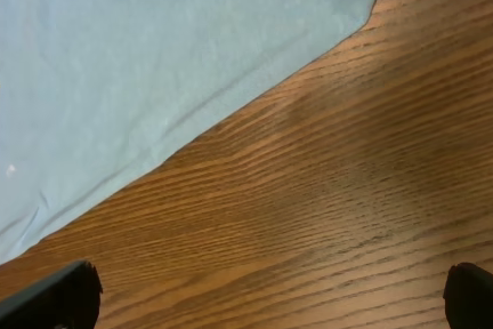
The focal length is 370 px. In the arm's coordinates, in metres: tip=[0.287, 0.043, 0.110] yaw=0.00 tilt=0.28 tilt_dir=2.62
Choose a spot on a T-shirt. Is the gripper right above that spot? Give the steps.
T-shirt: pixel (94, 46)
Spot straight below the gripper: (324, 148)
Gap right in the picture ≈ -0.144 m
Gap up in the picture ≈ 0.054 m
Picture right, in the arm's axes = (cos(yaw), sin(yaw)) = (cos(0.00), sin(0.00)) = (1.000, 0.000)
Picture up, in the arm's axes = (-sin(yaw), cos(yaw)) = (0.000, 1.000)
Move = gap right × picture right + gap up × picture up = -0.144 × (1.000, 0.000) + 0.054 × (0.000, 1.000) = (-0.144, 0.054) m
New position = tip + move = (0.287, 0.043) + (-0.144, 0.054) = (0.143, 0.097) m
Distance to move = √((-0.144)² + 0.054²) = 0.154 m
Lined up (within 0.02 m)? 0.154 ≥ 0.02, so no
